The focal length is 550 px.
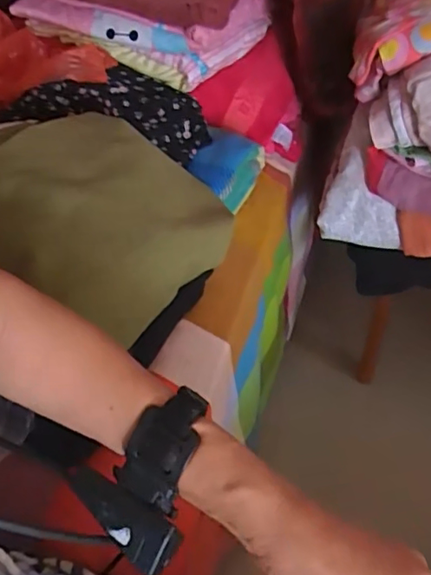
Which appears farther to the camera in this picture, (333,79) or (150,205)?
(333,79)

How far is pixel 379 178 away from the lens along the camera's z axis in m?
0.731

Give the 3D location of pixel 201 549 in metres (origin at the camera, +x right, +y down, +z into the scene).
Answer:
(-0.025, 0.433, 0.979)

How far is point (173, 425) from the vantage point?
0.328m

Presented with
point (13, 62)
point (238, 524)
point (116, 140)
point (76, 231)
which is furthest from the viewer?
point (13, 62)

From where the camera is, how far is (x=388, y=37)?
61.8cm

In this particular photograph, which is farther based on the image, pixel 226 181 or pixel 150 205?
pixel 226 181

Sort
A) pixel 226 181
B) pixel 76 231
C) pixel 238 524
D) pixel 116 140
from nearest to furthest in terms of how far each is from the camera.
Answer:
pixel 238 524, pixel 76 231, pixel 116 140, pixel 226 181

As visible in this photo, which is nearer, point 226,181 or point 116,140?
point 116,140

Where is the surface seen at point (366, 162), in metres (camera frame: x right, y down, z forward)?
(0.203, -0.169, 0.737)

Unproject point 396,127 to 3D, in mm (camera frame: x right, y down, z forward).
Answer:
(216, -192, 648)

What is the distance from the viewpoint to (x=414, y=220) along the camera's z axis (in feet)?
2.356

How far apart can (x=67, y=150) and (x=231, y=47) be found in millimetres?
395

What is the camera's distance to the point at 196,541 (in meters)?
0.979

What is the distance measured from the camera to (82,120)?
62.8 centimetres

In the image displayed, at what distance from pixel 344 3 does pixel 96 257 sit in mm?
519

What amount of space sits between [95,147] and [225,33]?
0.351 meters

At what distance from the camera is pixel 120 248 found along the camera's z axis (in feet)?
1.668

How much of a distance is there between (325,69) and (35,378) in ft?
2.357

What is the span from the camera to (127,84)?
2.470 ft

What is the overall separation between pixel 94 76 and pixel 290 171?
0.340 m

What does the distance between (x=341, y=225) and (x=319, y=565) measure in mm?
539

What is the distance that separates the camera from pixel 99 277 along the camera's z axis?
1.661ft
